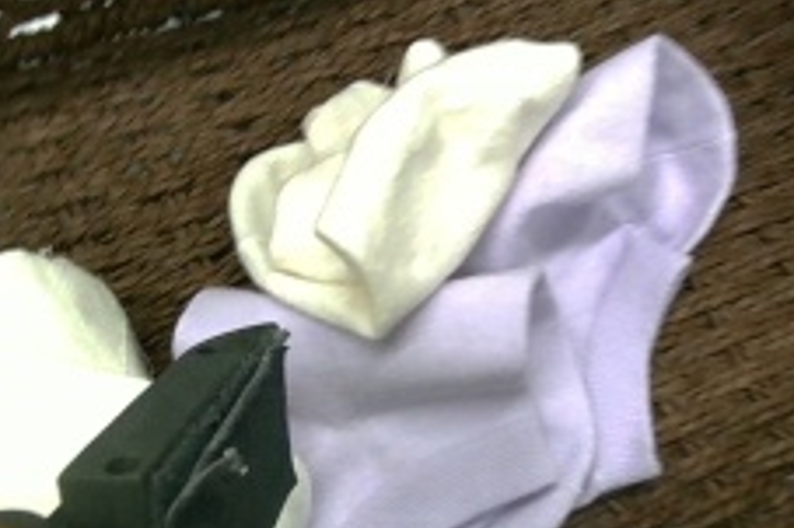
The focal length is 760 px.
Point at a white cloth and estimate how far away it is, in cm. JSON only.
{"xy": [365, 204], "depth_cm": 15.0}
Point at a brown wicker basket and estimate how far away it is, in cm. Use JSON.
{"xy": [26, 68], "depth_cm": 22.2}
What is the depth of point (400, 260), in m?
0.160
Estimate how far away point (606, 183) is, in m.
0.192
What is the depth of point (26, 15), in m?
0.214
